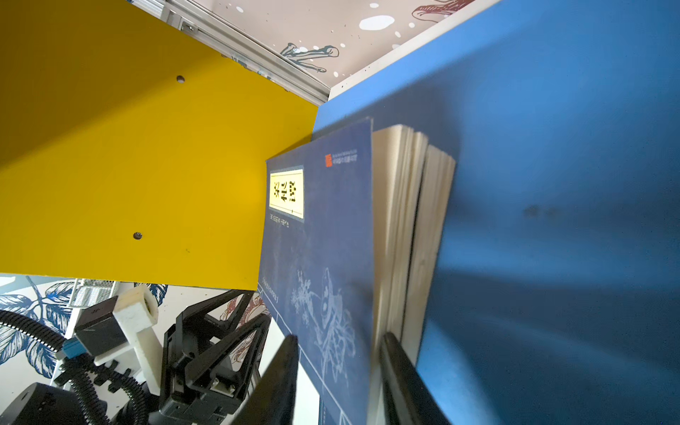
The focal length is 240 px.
Which gripper-frame move puts the fingers right at the whole Hamlet book at (357, 189)? (in cm) Roughly is fine.
=> Right 1 cm, up 5 cm and forward 3 cm.
L/R offset to the counter navy book at (315, 284) from the tips? (in cm) Roughly is fine.
=> Left 1 cm.
How far forward of the tool tip is the counter navy book at (315, 284), along the tool axis? (in cm) Roughly is fine.
=> About 4 cm.
